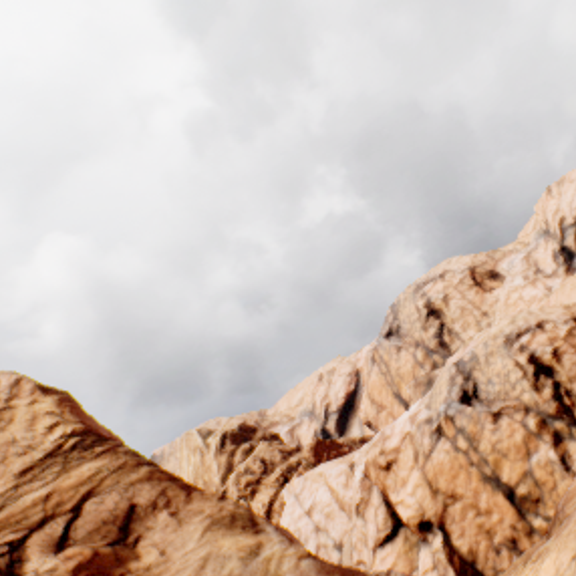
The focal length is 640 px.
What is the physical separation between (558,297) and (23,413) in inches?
1654

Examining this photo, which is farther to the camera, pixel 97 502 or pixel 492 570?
pixel 492 570

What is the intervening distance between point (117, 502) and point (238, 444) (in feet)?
189

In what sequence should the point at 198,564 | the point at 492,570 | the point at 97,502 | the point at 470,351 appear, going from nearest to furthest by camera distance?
the point at 198,564 < the point at 97,502 < the point at 492,570 < the point at 470,351

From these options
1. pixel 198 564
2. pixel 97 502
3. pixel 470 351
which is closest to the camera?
pixel 198 564

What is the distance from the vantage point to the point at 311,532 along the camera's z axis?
65.9 meters

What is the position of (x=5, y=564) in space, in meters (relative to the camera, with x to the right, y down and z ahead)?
(-9.03, 9.20, 25.14)

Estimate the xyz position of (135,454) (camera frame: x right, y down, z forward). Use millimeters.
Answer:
(-6272, 7277, 31562)

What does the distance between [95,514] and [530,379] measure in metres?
27.4

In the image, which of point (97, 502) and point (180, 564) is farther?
point (97, 502)

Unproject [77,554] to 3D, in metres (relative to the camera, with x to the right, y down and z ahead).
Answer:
(-6.95, 9.29, 25.71)

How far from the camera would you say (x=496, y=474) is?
41.5m

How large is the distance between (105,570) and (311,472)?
46057 millimetres

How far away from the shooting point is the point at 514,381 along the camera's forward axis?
4229cm

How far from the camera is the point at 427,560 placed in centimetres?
4415

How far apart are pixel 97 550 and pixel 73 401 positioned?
9.65 m

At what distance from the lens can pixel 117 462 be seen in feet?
100

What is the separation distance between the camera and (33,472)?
1184 inches

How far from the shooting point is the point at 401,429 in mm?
48766

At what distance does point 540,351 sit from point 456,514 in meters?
12.4

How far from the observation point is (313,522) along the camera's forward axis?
217ft

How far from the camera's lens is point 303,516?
67263mm
